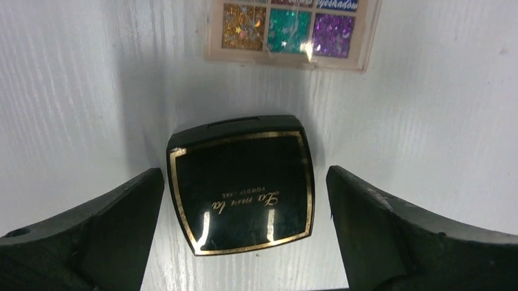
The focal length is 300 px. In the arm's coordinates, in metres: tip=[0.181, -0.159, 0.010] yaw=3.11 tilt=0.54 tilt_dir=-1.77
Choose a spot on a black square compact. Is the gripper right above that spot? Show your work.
Black square compact: at (241, 187)
Going straight down, the gripper lands at: (244, 173)
Offset right in the image ~ -0.003 m
Offset up in the image ~ 0.000 m
Image right, in the arm's axes = (cos(yaw), sin(yaw)) = (cos(3.11), sin(3.11)) = (-1.000, 0.032)
Image up, in the arm's axes = (-sin(yaw), cos(yaw)) = (-0.032, -1.000)
Move = offset right * image right + offset up * image up = -0.003 * (-1.000, 0.032) + 0.000 * (-0.032, -1.000) = (0.003, 0.000) m
New position = tip + move = (0.181, -0.159) + (0.003, 0.000) = (0.184, -0.159) m
Length of the move = sqrt(0.003**2 + 0.000**2) = 0.003 m
Lined up (within 0.02 m)? 0.003 < 0.02, so yes
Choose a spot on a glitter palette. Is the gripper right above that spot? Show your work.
Glitter palette: at (292, 18)
Going straight down, the gripper lands at: (244, 173)
Offset right in the image ~ 0.021 m
Offset up in the image ~ 0.072 m
Image right, in the arm's axes = (cos(yaw), sin(yaw)) = (cos(3.11), sin(3.11)) = (-1.000, 0.032)
Image up, in the arm's axes = (-sin(yaw), cos(yaw)) = (-0.032, -1.000)
Move = offset right * image right + offset up * image up = 0.021 * (-1.000, 0.032) + 0.072 * (-0.032, -1.000) = (-0.023, -0.071) m
New position = tip + move = (0.181, -0.159) + (-0.023, -0.071) = (0.158, -0.230) m
Length of the move = sqrt((-0.023)**2 + (-0.071)**2) = 0.075 m
Lined up (within 0.02 m)? 0.075 >= 0.02, so no
